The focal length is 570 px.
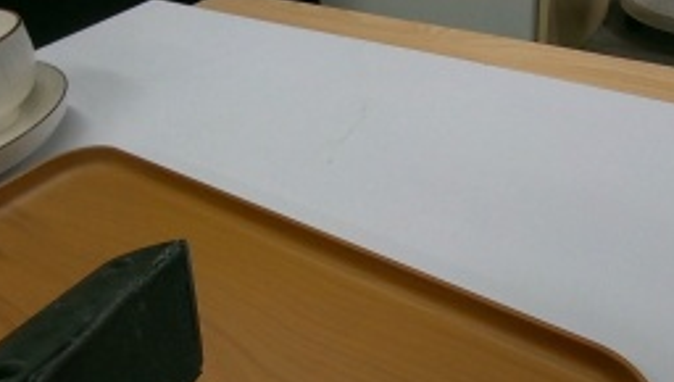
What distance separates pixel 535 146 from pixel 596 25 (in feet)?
5.299

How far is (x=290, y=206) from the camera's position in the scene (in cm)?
33.2

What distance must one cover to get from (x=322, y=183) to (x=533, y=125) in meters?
0.141

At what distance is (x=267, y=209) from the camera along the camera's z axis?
31.3cm

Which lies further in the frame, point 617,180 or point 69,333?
point 617,180

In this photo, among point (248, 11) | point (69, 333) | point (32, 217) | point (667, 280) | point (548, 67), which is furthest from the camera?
point (248, 11)

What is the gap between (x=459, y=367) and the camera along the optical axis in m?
0.225

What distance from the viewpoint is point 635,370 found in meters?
0.197

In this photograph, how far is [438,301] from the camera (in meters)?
0.252

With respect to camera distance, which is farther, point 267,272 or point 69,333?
point 267,272

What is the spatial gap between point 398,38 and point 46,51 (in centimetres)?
33.3

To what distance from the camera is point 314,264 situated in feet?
0.945

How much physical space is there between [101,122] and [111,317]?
40.8 cm

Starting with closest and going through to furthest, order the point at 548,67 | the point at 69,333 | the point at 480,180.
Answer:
the point at 69,333
the point at 480,180
the point at 548,67

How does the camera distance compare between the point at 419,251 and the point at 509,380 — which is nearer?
the point at 509,380

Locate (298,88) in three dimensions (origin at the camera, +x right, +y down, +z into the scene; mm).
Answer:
(-27, -78, 449)

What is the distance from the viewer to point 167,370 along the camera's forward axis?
83mm

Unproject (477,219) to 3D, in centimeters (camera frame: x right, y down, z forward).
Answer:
(7.5, 1.5, 29.7)

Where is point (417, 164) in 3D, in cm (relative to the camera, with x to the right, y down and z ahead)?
(4.9, -1.6, 34.6)

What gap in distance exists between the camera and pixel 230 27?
569 millimetres

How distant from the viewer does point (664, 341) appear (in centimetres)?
21.8

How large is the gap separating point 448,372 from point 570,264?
0.085 meters

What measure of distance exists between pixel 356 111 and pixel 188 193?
5.09 inches
